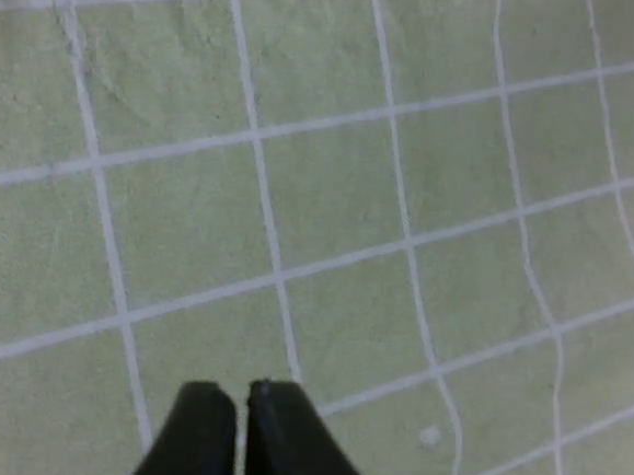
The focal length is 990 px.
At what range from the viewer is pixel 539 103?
330 mm

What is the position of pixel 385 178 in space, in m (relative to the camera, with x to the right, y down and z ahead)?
(0.020, -0.017, 0.292)

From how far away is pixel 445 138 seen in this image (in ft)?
1.004

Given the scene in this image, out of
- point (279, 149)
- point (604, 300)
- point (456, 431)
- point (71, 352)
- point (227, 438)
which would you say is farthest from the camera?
point (604, 300)

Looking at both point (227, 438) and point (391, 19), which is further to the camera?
point (391, 19)

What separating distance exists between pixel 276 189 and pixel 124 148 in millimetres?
47

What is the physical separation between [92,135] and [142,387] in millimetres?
65

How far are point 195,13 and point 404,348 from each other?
0.116 m

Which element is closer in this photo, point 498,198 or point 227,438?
point 227,438

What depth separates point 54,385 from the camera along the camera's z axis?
233mm

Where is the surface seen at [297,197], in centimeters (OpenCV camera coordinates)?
(-0.5, -1.1, 27.4)

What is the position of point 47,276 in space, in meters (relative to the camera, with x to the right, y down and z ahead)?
(-0.064, 0.009, 0.231)

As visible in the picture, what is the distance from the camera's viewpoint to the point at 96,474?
240mm

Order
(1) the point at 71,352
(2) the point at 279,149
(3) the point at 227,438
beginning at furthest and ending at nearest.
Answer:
(2) the point at 279,149 → (1) the point at 71,352 → (3) the point at 227,438

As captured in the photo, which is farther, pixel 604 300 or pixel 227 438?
pixel 604 300

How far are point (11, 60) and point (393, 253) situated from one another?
0.125 metres

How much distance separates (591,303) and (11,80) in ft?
0.693

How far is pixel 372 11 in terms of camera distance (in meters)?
0.289

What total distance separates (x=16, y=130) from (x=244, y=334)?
8.2 centimetres

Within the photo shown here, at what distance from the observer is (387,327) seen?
0.964ft

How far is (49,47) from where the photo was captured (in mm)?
231

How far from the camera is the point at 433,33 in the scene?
303 millimetres

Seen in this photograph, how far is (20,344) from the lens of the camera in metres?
0.228
